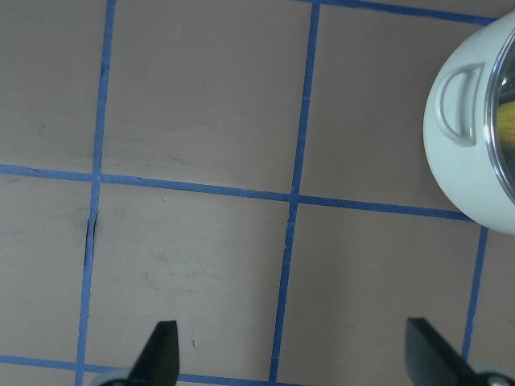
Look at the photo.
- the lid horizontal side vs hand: Right
